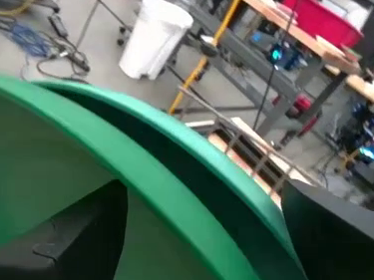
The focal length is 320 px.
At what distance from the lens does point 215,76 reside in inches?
146.81

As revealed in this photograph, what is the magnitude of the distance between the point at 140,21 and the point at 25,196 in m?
2.581

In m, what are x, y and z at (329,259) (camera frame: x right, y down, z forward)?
(0.036, 0.030, 0.081)

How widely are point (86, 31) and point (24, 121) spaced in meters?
3.086

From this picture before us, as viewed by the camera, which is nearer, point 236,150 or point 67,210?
point 67,210

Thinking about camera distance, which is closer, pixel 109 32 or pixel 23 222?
pixel 23 222

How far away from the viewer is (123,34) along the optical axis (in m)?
3.336

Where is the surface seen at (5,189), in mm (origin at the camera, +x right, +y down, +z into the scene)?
(-89, 24, 154)

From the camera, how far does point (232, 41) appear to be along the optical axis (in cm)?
241.2

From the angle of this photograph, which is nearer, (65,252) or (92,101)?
(65,252)

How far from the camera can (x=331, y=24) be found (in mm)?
2227

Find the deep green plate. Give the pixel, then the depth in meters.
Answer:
[55, 176], 0.140 meters

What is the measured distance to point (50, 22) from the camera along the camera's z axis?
2.654 metres

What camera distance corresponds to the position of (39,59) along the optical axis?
2.179 meters

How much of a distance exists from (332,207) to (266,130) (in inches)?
94.48

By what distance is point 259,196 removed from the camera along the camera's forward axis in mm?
100

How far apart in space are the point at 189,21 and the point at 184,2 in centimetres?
38.2

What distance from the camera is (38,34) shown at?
2417 mm
